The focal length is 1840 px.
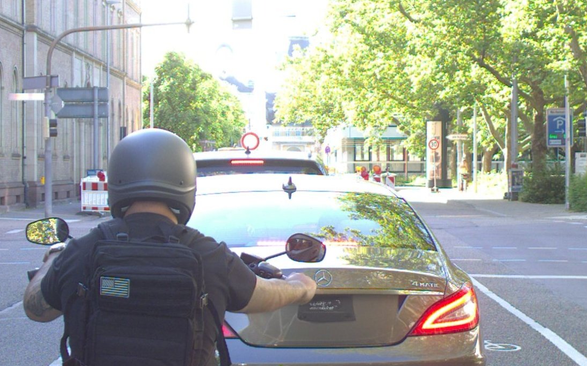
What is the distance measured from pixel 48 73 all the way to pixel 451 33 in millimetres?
19501

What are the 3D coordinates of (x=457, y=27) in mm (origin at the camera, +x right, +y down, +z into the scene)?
(6257, -5924, 70199)

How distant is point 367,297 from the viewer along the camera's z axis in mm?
8632

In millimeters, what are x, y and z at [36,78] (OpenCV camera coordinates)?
(-8352, -3387, 60030)

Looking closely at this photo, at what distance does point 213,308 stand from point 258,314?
0.27m

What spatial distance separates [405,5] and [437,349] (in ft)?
224

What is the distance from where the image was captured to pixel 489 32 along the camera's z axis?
72.0m

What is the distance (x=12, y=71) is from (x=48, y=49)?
5617mm

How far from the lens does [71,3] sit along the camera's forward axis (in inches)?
2625

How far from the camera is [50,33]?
60.9 meters

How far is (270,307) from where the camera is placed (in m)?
5.33

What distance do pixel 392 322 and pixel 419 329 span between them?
14cm

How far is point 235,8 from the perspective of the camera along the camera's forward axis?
52.2 meters

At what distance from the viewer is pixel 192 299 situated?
488 cm

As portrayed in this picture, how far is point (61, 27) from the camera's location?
6373 cm

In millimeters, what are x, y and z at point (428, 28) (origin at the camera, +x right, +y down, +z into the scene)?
(5524, -6316, 75445)

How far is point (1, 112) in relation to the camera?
177 feet
